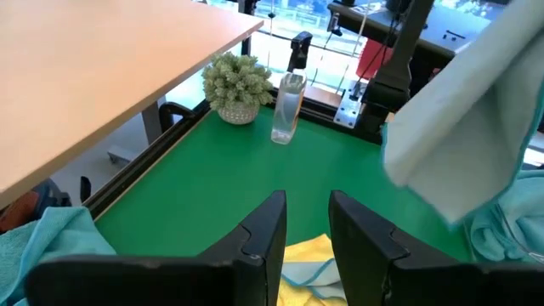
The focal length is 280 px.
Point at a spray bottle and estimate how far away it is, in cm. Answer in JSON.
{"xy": [293, 80], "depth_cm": 49.6}
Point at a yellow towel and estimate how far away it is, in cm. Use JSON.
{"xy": [312, 250], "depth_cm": 41.1}
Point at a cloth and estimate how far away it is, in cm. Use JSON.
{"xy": [63, 234], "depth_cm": 34.7}
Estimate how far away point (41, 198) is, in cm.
84.3
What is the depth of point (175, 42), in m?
0.851
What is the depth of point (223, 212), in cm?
44.7
